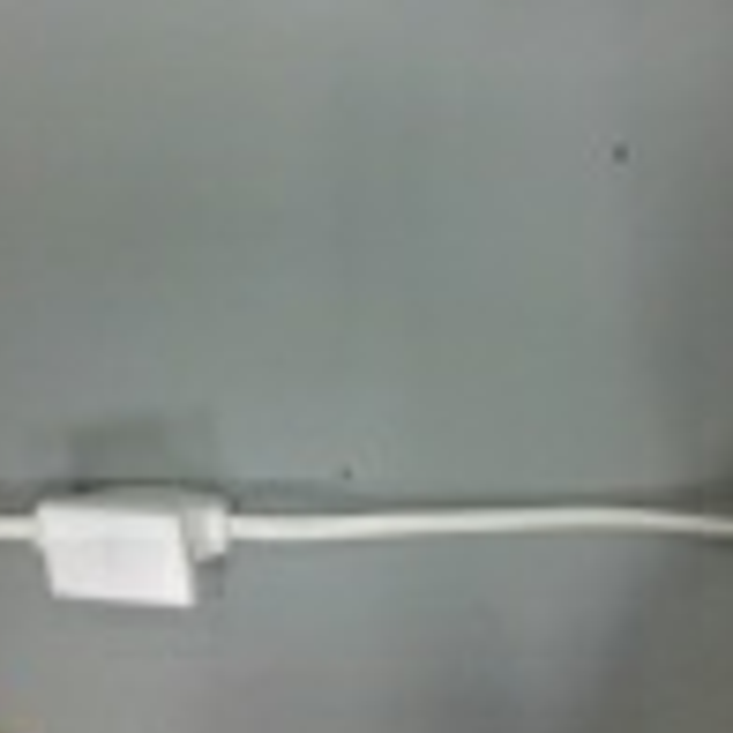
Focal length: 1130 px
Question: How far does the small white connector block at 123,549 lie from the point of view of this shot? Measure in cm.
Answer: ~32.7 centimetres.

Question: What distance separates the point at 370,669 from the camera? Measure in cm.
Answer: ~36.6 centimetres.

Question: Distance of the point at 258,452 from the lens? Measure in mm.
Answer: ~340 millimetres.

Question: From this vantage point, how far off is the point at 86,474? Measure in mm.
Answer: ~344 millimetres.

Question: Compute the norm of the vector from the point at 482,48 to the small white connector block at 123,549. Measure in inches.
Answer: ~6.7 inches.

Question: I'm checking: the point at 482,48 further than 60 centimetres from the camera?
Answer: No.

